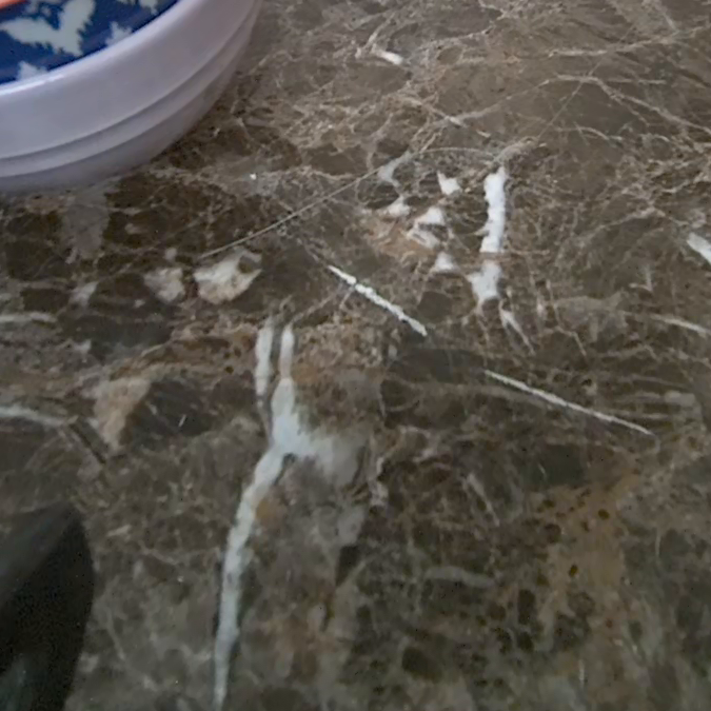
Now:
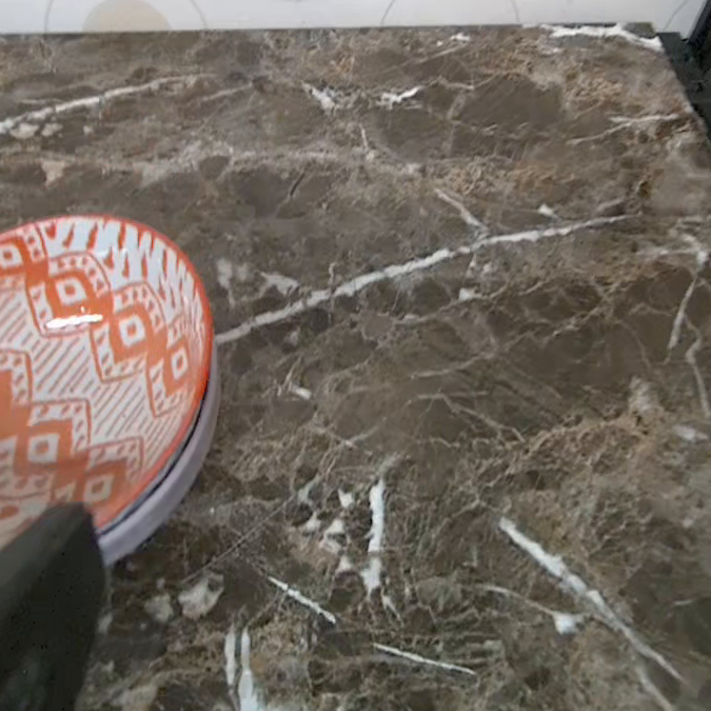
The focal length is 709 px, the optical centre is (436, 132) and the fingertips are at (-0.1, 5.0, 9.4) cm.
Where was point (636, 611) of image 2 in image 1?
out of view
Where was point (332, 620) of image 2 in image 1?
[421, 332]
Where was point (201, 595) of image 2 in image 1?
[227, 275]
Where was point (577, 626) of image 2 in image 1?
out of view
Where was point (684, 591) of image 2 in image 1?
out of view
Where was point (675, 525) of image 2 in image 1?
out of view
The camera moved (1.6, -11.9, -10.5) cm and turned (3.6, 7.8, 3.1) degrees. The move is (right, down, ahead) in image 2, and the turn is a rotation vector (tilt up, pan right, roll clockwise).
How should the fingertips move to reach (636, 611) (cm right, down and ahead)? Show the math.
In image 1: out of view, so can't triangulate
Estimated depth: about 28.7 cm
Right of the camera: about 8.1 cm
Down from the camera: about 18.2 cm
From the fingertips = (right, down, depth) - fingertips = (8.1, 18.2, 28.7) - (-0.1, 5.0, 9.4) = (8.2, 13.2, 19.3) cm
Between the fingers? no
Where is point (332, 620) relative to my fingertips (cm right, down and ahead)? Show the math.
In image 1: (421, 332)
Lens distortion: small, but non-square pixels can throw off triangulation
Estimated depth: about 27.5 cm
Right of the camera: about -4.1 cm
Down from the camera: about 17.8 cm
From the fingertips = (right, down, depth) - fingertips = (-4.1, 17.8, 27.5) - (-0.1, 5.0, 9.4) = (-4.0, 12.8, 18.1) cm
Between the fingers? no
